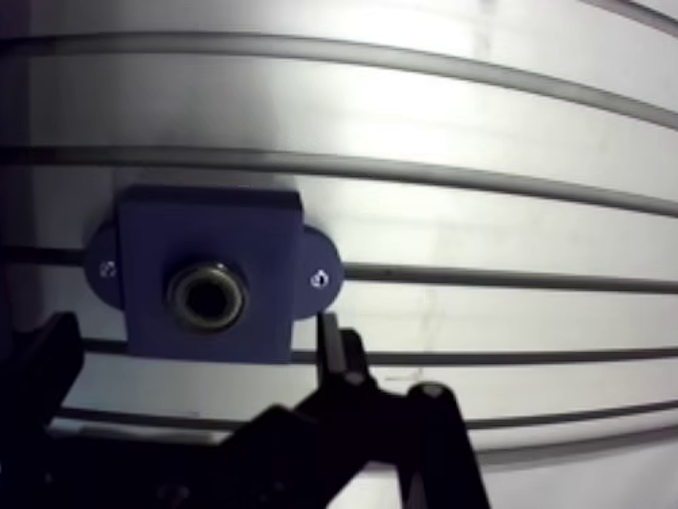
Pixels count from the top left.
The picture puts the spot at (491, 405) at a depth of 0.30 meters.
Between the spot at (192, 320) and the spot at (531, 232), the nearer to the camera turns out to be the spot at (192, 320).
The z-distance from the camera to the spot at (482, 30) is 0.21 meters.
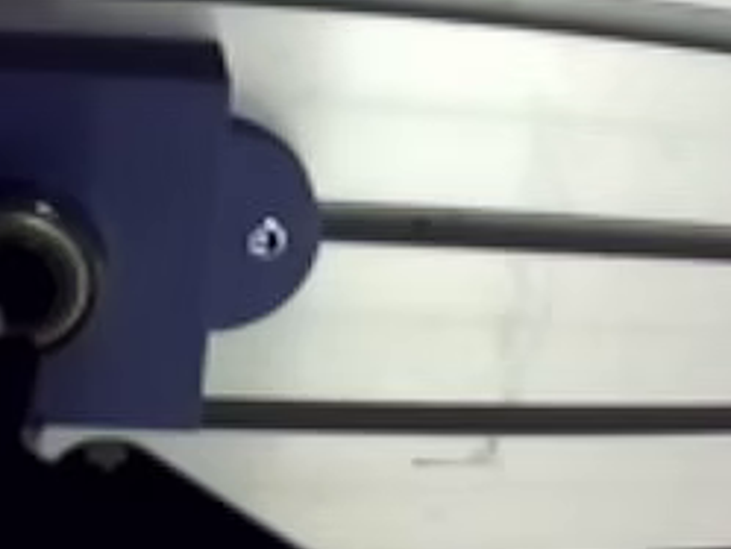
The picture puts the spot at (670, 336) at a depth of 0.27 meters.
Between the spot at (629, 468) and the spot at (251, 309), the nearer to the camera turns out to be the spot at (251, 309).
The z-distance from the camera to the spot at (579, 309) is 0.26 meters.
